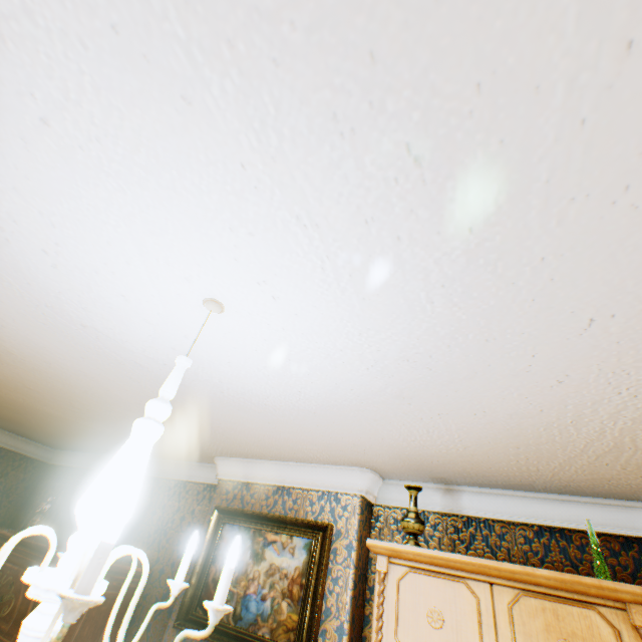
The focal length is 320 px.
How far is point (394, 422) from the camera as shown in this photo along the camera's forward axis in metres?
2.15

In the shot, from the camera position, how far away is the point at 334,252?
1131 millimetres

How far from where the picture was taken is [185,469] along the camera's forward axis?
174 inches

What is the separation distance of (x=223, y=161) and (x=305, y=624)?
10.9 ft

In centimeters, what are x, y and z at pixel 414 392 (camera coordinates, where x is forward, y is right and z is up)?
(179, 52, -40)

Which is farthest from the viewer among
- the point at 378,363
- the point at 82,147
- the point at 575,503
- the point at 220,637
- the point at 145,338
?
the point at 220,637

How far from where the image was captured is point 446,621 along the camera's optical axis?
185 centimetres

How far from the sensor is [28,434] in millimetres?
5223

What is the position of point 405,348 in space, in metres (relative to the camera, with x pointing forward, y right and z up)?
(1.49, 0.39, -0.13)

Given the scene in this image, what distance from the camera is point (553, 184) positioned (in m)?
0.83

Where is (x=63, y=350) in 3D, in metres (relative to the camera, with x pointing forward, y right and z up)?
(2.27, -1.82, -0.21)

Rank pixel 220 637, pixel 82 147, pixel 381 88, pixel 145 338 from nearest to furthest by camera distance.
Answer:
pixel 381 88 → pixel 82 147 → pixel 145 338 → pixel 220 637

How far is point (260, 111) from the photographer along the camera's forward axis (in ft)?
2.71

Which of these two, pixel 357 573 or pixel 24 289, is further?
pixel 357 573

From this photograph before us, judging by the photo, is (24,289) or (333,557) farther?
(333,557)

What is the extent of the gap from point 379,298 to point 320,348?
0.48 metres

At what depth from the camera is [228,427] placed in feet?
9.59

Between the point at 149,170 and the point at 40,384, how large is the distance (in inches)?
120

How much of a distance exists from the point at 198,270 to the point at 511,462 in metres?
2.44

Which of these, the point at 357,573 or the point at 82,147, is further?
the point at 357,573

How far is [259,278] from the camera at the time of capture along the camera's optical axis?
4.29 feet

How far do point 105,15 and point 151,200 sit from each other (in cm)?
48

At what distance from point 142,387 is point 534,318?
2.64 metres
